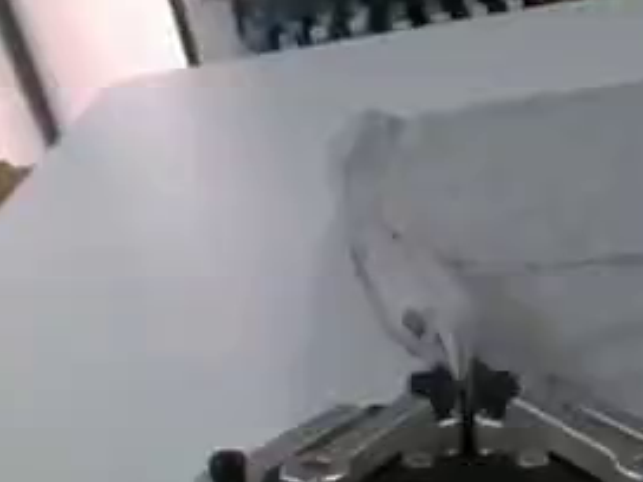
Operator: depth from camera for point (613, 348)
I need it in inches. Number only.
Robot: 11.0
Operator: Estimate the distance from the camera to point (514, 53). I need it in inches. Number only.
Robot: 22.7
Operator: Would point (348, 225) be farther from the viewpoint than point (88, 194)? True or false?
Robot: False
Operator: Report the depth value at point (187, 138). I need it in inches. Number only.
Robot: 22.3
Operator: depth of point (147, 282)
I need it in inches. Number only.
Robot: 16.1
Operator: Checking: how far is point (53, 102) from my camera right now? I need it in inches. Number only.
Robot: 87.5
